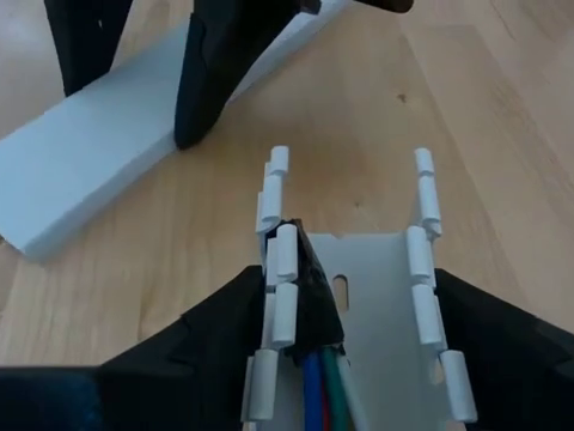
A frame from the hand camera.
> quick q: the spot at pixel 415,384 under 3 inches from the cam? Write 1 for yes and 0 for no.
0
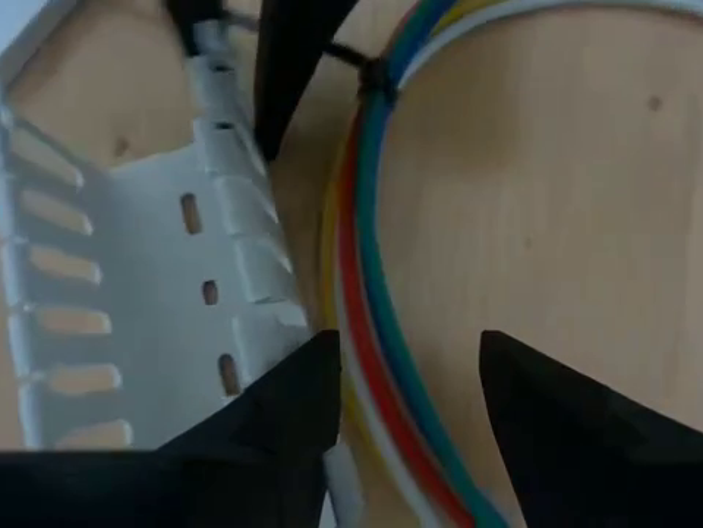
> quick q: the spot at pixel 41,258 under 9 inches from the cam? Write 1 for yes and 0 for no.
1
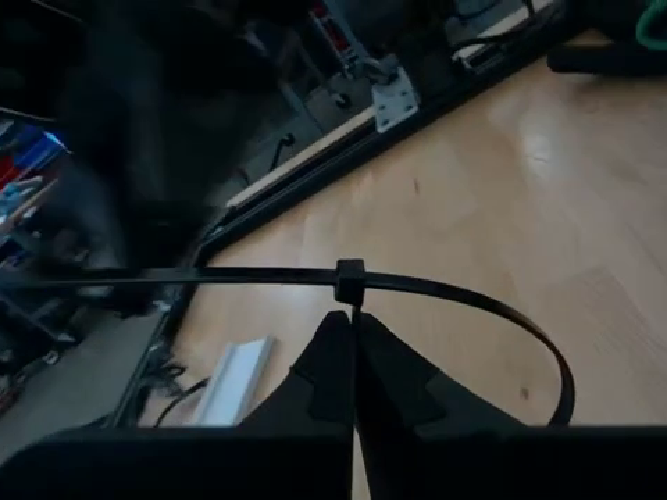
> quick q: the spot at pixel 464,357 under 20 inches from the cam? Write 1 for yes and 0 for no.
1
